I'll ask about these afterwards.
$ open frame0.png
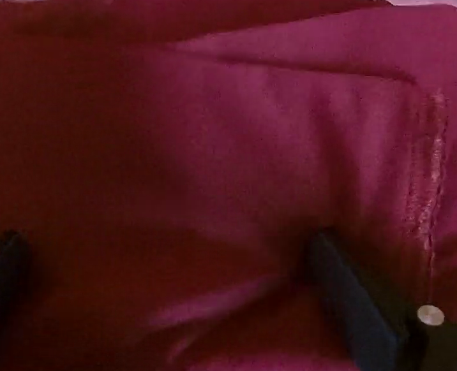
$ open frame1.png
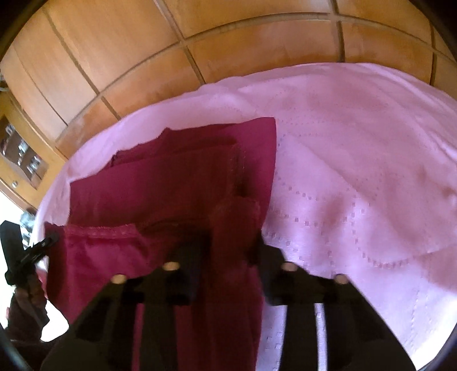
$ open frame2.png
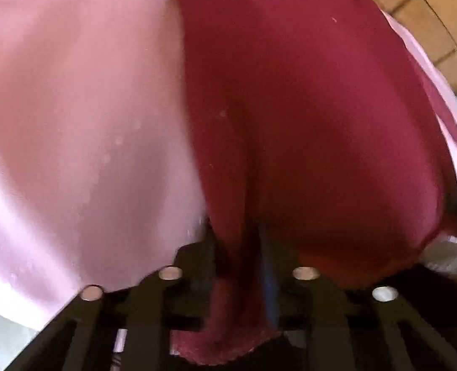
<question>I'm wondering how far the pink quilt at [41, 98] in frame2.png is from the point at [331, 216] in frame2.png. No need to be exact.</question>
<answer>167 mm</answer>
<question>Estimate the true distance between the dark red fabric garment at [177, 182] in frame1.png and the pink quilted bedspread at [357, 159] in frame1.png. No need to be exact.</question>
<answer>207 mm</answer>
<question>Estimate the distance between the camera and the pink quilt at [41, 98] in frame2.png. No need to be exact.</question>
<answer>95 mm</answer>
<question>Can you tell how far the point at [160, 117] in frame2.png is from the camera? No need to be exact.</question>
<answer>121 mm</answer>
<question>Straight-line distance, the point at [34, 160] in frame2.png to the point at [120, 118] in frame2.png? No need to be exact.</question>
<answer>46 mm</answer>
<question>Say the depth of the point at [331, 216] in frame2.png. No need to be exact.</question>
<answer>143 mm</answer>
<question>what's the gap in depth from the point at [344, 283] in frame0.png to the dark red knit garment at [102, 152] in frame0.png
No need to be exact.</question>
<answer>28 mm</answer>
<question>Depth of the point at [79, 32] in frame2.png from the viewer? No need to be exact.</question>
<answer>111 mm</answer>
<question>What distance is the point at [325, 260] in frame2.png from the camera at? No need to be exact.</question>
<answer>143 mm</answer>
